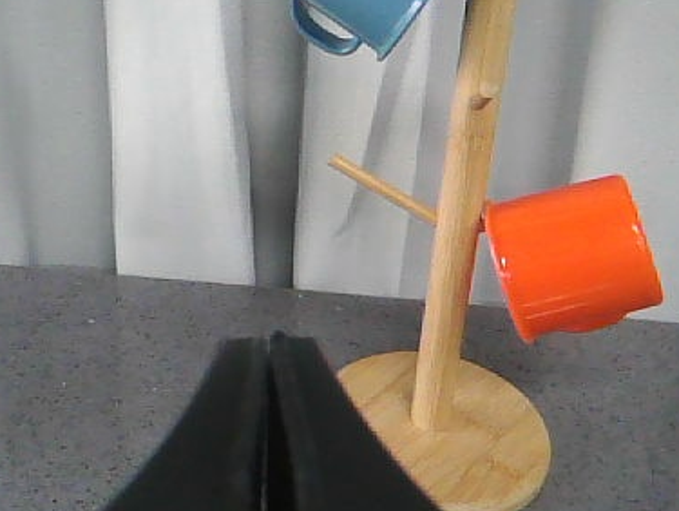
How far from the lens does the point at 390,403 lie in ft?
1.727

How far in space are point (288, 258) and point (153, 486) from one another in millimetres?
580

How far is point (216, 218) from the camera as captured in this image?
2.045ft

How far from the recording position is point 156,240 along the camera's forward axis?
2.107 feet

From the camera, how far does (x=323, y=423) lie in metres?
0.091

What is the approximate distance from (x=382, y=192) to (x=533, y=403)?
0.183 meters

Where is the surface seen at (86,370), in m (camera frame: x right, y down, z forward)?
(-0.157, 0.071, 0.548)

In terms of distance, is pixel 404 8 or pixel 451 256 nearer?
pixel 404 8

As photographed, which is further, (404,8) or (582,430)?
(582,430)

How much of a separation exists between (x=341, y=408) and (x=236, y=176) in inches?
20.54

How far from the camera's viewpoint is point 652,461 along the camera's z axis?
522mm

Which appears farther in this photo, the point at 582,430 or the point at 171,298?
the point at 171,298

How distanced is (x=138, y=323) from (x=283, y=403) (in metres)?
0.519

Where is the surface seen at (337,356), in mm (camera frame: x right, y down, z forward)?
(-2, 64, 582)

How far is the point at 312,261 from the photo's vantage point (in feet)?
2.105

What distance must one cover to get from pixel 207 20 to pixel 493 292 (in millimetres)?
279

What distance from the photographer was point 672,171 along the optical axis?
1.901 ft

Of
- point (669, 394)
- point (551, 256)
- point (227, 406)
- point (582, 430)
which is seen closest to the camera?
point (227, 406)

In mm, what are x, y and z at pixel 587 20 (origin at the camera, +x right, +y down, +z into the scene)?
(153, -145, 560)

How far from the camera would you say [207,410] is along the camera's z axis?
0.092 m

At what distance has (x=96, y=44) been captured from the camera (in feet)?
1.947

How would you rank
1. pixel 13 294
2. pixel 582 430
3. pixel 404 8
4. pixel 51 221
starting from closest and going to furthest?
pixel 404 8
pixel 582 430
pixel 13 294
pixel 51 221

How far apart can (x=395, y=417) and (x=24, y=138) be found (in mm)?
330
